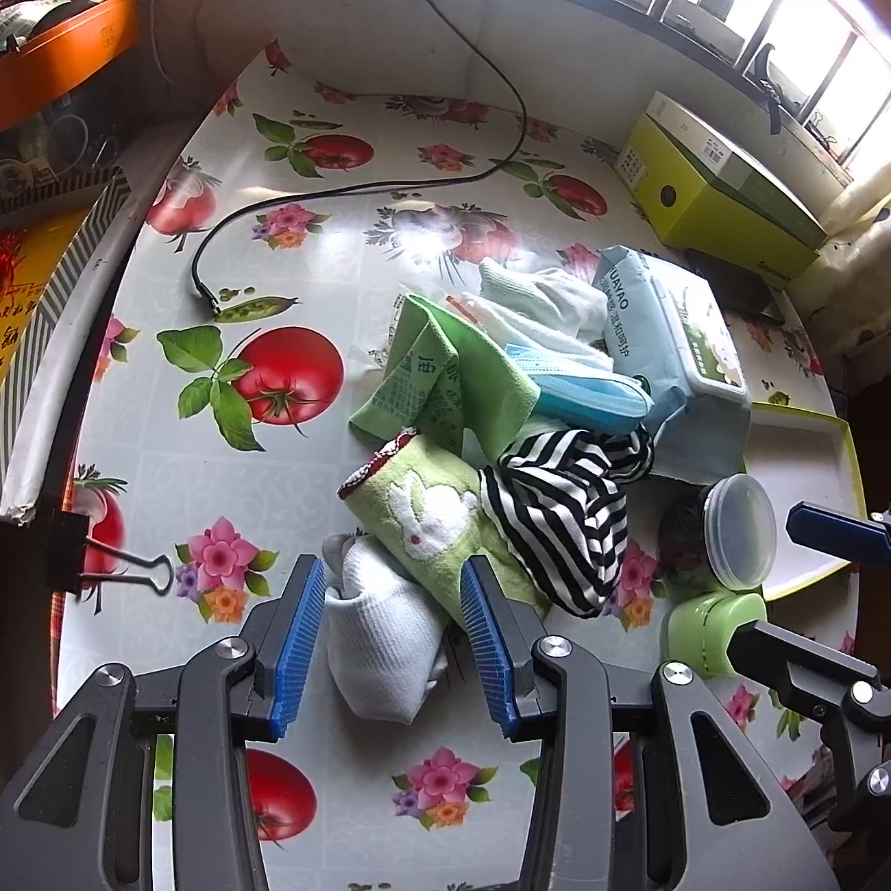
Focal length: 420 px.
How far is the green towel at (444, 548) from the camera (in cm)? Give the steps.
True size ≈ 4.4 cm
Edge pixels: (415, 578), (482, 510)
Size in pixels = √((482 - 415)² + (578 - 510)²) = 95 px
Distance = focal length × true size / size in pixels = 420 × 4.4 / 95 = 19.5 cm
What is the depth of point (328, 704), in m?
0.196
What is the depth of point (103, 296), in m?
0.276
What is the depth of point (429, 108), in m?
0.366
